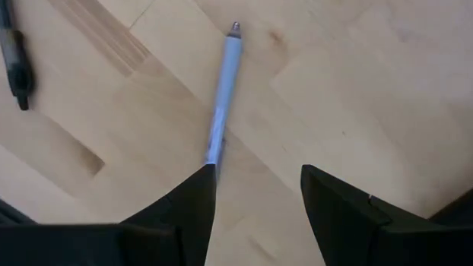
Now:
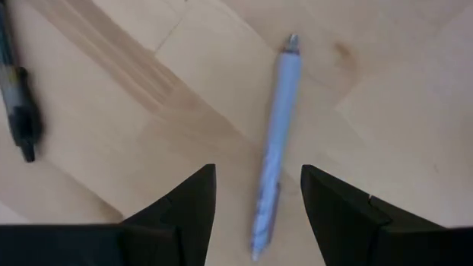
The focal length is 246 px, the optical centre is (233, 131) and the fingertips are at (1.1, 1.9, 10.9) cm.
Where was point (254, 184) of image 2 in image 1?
[204, 137]
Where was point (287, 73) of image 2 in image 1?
[231, 53]
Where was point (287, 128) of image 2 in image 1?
[230, 95]
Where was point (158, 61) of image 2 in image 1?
[132, 36]
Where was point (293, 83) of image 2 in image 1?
[234, 60]
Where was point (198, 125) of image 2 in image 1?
[161, 88]
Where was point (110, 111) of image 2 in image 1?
[92, 73]
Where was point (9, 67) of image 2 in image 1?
[8, 29]
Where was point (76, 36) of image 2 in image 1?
[65, 9]
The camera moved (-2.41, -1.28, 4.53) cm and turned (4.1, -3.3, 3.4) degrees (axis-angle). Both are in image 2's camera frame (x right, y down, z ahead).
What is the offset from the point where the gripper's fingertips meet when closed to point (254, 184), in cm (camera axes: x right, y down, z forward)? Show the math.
In image 1: (204, 137)
Lens distortion: small
Without the rotation = (204, 137) rotated by (-4.1, 3.3, -3.4) degrees = (219, 156)
Shift in x = 219 - 254 = -35 px
Pixels from centre = 219 - 233 = -14 px
Depth = (focal length · move right - pixels from centre · move ahead) / shift = (246 · (-2.41) - (-14) · 4.53) / (-35) = (-592.86 - (-63.42)) / (-35) = -529.44 / (-35) = 15.1 cm
Right of the camera = (x - centre x) · depth / focal length = (254 - 233) · 15.1 / 246 = 1.3 cm
Down from the camera = (y - centre y) · depth / focal length = (184 - 131) · 15.1 / 246 = 3.3 cm
Offset = (right, down, depth) - fingertips = (1.3, 3.3, 15.1) - (1.1, 1.9, 10.9) = (0.2, 1.4, 4.2) cm
Would the fingertips close on that exact spot? no
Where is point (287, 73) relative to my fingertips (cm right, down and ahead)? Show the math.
In image 1: (231, 53)
Lens distortion: small
Without the rotation = (231, 53) rotated by (-4.1, 3.3, -3.4) degrees = (241, 72)
Shift in x = 241 - 287 = -46 px
Pixels from centre = 241 - 233 = 8 px
Depth = (focal length · move right - pixels from centre · move ahead) / shift = (246 · (-2.41) - 8 · 4.53) / (-46) = (-592.86 - 36.24) / (-46) = -629.1 / (-46) = 13.7 cm
Right of the camera = (x - centre x) · depth / focal length = (287 - 233) · 13.7 / 246 = 3.0 cm
Down from the camera = (y - centre y) · depth / focal length = (73 - 131) · 13.7 / 246 = -3.2 cm
Offset = (right, down, depth) - fingertips = (3.0, -3.2, 13.7) - (1.1, 1.9, 10.9) = (1.9, -5.1, 2.8) cm
Would the fingertips close on that exact spot? no
